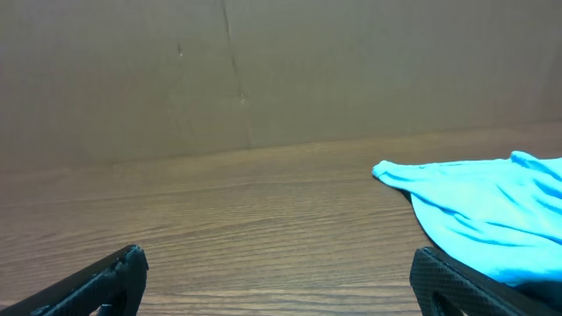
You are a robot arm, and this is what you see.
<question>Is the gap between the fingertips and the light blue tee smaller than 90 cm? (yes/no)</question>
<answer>Yes</answer>
